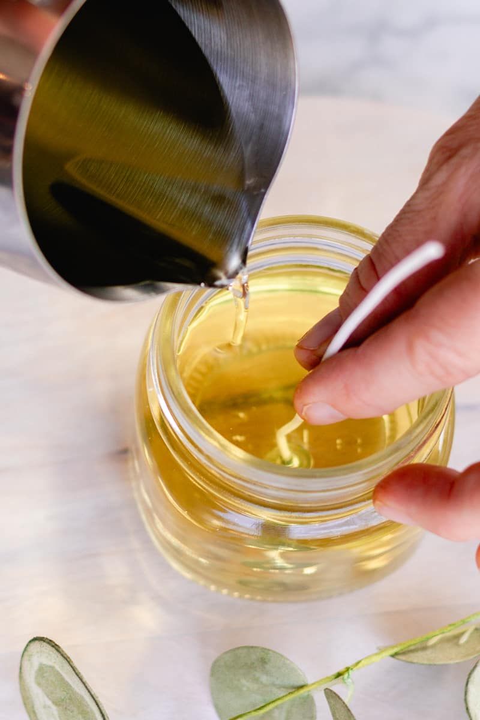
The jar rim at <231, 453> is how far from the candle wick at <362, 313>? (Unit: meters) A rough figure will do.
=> My estimate is 0.04 m.
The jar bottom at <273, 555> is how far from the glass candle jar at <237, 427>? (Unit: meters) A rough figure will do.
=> My estimate is 0.04 m.
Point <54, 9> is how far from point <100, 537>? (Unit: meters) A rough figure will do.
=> My estimate is 0.16 m.
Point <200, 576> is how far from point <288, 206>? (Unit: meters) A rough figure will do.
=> My estimate is 0.13 m.
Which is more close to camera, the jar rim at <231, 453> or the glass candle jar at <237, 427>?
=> the jar rim
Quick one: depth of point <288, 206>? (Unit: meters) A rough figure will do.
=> Point <288, 206> sits about 0.42 m away.
